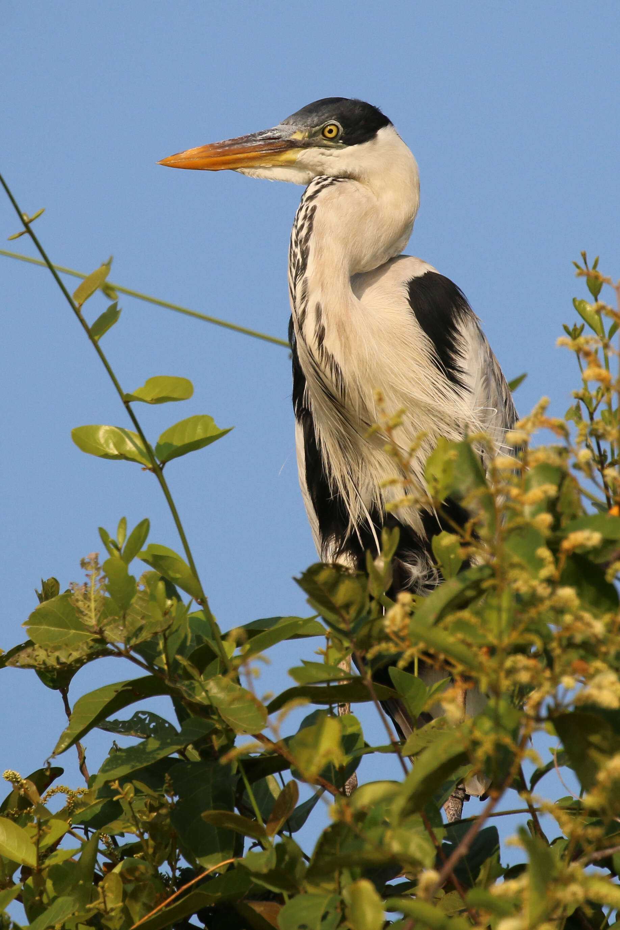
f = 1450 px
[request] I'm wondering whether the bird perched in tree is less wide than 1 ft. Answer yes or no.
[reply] Yes
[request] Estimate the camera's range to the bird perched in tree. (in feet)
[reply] Looks like 4.4 ft.
